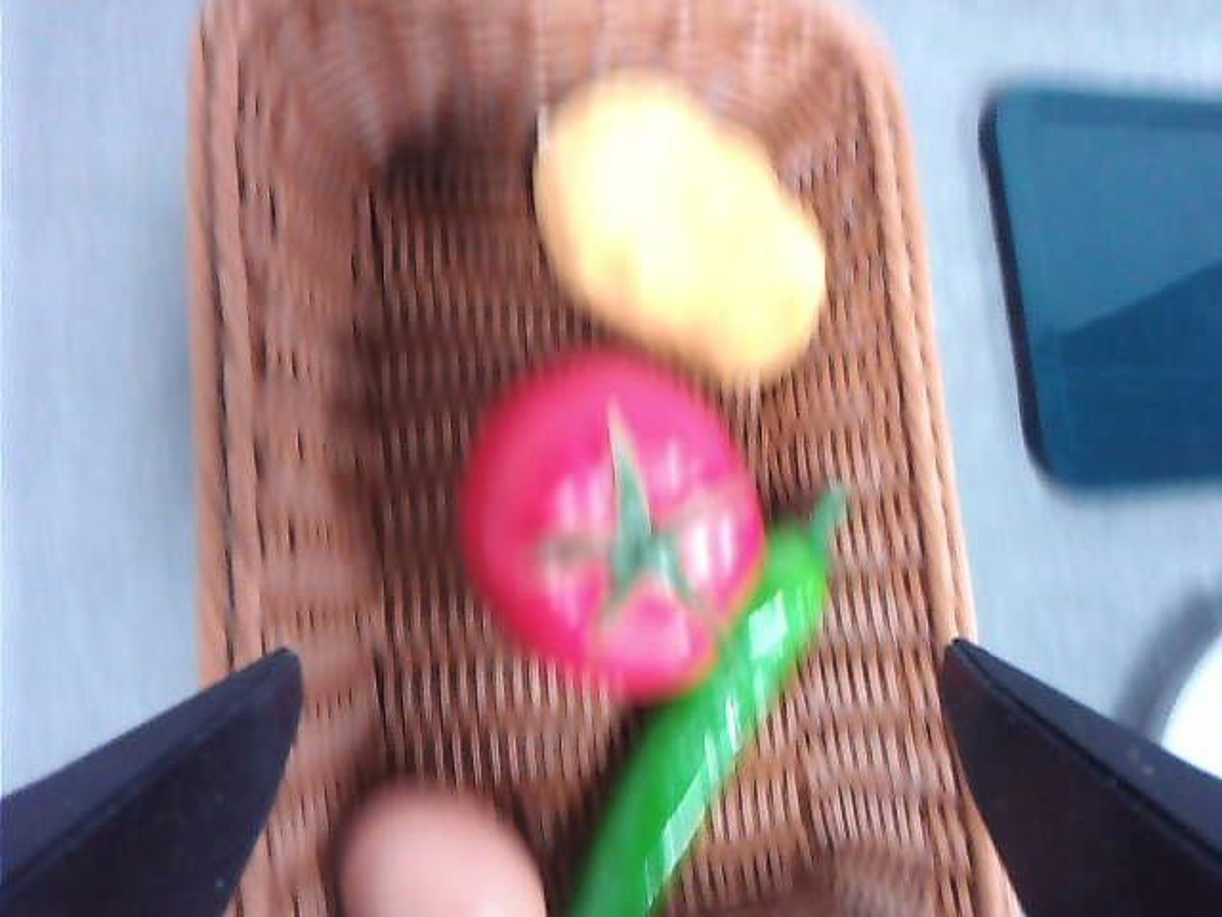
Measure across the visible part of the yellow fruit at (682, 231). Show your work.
Real size: about 9.8 cm
Edge pixels: (539, 131), (814, 324)
Size in pixels = sqrt((814 - 539)^2 + (324 - 131)^2) = 336 px
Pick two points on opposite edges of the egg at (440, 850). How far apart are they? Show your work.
Real size: about 4.9 cm
Edge pixels: (338, 850), (529, 850)
Size in pixels = 529 - 338 = 191 px
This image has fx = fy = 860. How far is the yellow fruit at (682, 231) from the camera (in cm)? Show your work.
Distance from the camera = focal length * real size / size in pixels = 860 * 9.8 / 336 = 25.1 cm
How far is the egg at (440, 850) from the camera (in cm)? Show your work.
Distance from the camera = focal length * real size / size in pixels = 860 * 4.9 / 191 = 22.1 cm
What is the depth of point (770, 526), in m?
0.283
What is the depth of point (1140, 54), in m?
0.375
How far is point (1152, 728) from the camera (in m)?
0.320
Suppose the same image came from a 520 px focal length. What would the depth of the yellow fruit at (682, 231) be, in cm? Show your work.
Distance from the camera = focal length * real size / size in pixels = 520 * 9.8 / 336 = 15.2 cm
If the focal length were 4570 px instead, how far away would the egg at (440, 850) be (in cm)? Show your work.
Distance from the camera = focal length * real size / size in pixels = 4570 * 4.9 / 191 = 117.2 cm
